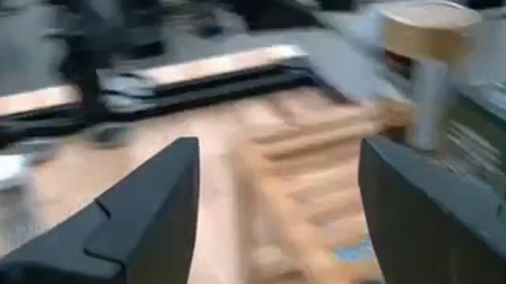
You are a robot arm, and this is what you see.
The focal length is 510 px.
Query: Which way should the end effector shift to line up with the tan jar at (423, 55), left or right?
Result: right
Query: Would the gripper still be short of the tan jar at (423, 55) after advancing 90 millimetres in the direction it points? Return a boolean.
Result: true
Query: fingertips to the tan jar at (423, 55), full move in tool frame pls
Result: 116 millimetres to the right, 50 millimetres down and 225 millimetres forward
